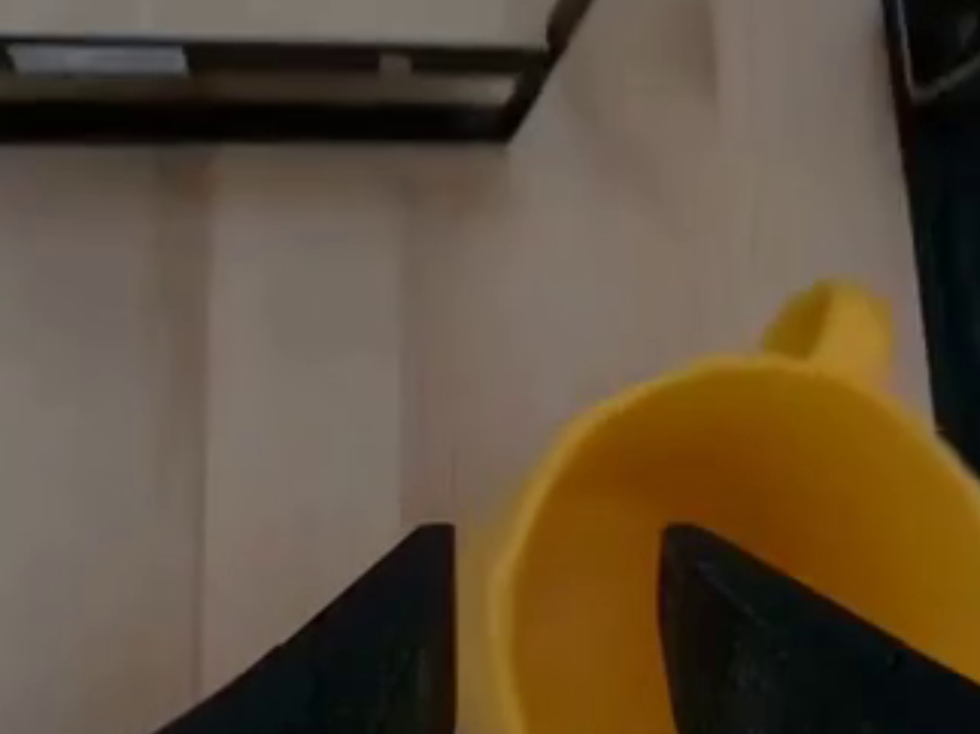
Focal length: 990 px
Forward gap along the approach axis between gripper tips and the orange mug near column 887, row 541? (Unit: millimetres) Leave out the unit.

59

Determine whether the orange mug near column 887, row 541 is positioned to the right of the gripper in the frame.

yep

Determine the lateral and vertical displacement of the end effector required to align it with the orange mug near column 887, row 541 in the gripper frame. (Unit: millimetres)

62 right / 27 down

